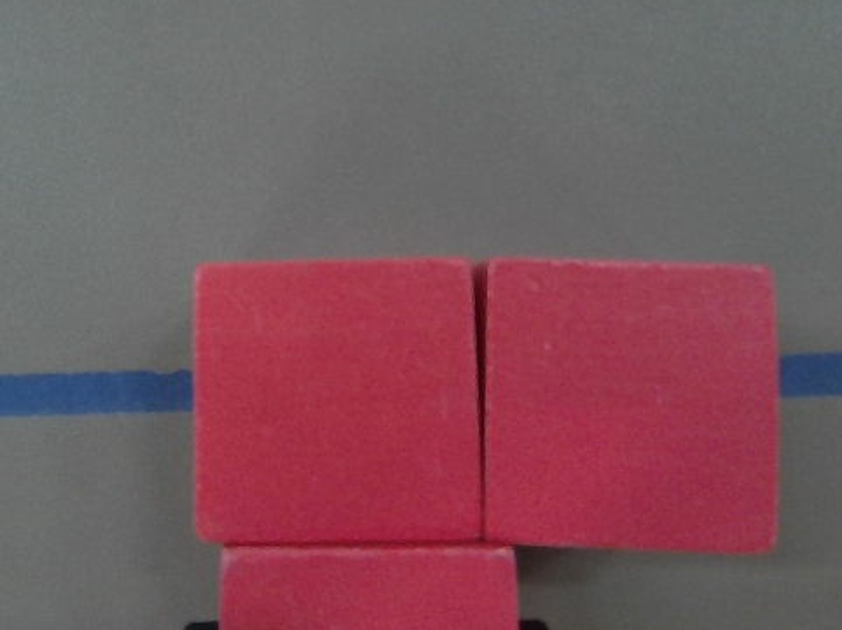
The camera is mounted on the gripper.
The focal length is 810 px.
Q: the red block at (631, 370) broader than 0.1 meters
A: no
